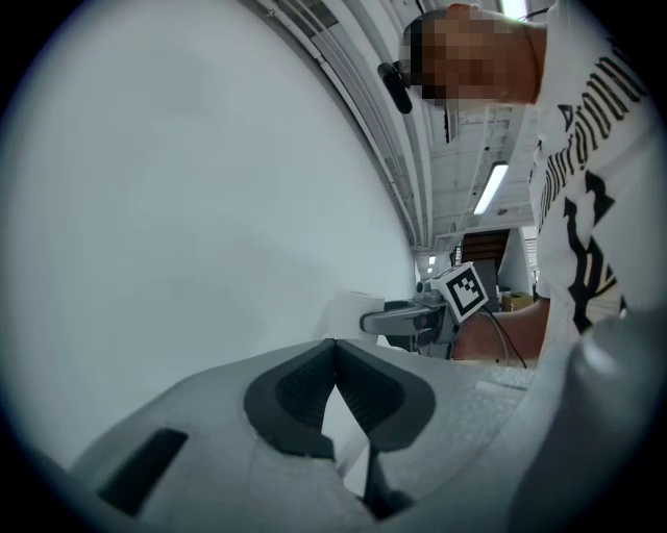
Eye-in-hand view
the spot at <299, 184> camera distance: 470 mm.
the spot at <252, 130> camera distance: 311 mm.
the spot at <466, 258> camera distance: 3658 mm.
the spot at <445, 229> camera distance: 3333 mm.
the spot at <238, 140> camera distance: 281 mm.
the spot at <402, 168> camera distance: 1590 mm.
